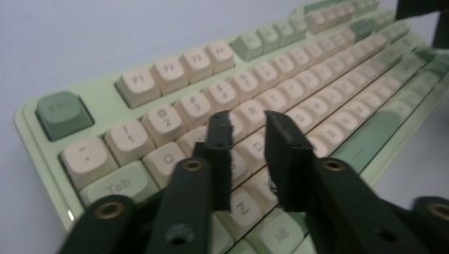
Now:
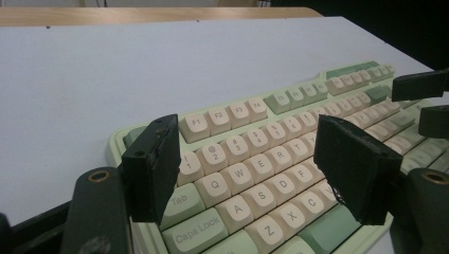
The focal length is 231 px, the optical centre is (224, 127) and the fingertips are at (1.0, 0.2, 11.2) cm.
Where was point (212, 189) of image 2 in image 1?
[165, 166]
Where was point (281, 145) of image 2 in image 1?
[253, 99]
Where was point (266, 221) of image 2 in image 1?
[238, 197]
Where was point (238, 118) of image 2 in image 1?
[197, 69]
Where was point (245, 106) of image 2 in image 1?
[204, 53]
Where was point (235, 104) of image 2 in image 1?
[191, 51]
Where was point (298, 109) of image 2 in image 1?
[272, 53]
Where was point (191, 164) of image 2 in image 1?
[133, 136]
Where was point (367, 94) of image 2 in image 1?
[352, 30]
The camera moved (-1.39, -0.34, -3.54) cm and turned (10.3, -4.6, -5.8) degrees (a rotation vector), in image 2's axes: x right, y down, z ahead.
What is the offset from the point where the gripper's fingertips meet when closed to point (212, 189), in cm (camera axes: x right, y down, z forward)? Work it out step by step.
In image 1: (165, 166)
Lens distortion: small
With the camera's turn undone = (165, 166) rotated by (-10.3, 4.6, 5.8) degrees = (176, 204)
Parallax in x = 176 - 212 = -36 px
Pixels from centre = 176 - 224 = -48 px
Depth = (focal length × move right - pixels from centre × move ahead) / parallax = (231 × (-1.39) - (-48) × (-3.54)) / (-36) = (-321.09 - 169.92) / (-36) = -491.01 / (-36) = 13.6 cm
Right of the camera = (x - centre x) × depth / focal length = (212 - 224) × 13.6 / 231 = -0.7 cm
Down from the camera = (y - centre y) × depth / focal length = (189 - 127) × 13.6 / 231 = 3.7 cm
Offset = (right, down, depth) - fingertips = (-0.7, 3.7, 13.6) - (1.0, 0.2, 11.2) = (-1.7, 3.5, 2.4) cm
Between the fingers? no
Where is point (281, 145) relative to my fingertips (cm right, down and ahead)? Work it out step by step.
In image 1: (253, 99)
Lens distortion: small
With the camera's turn undone = (253, 99) rotated by (-10.3, 4.6, 5.8) degrees = (273, 145)
Parallax in x = 273 - 281 = -8 px, too small to triangulate
Depth by eye ≈ 17.7 cm
Right of the camera = (x - centre x) × depth / focal length = (281 - 224) × 17.7 / 231 = 4.4 cm
Down from the camera = (y - centre y) × depth / focal length = (145 - 127) × 17.7 / 231 = 1.4 cm
Offset = (right, down, depth) - fingertips = (4.4, 1.4, 17.7) - (1.0, 0.2, 11.2) = (3.4, 1.2, 6.5) cm
Between the fingers? no
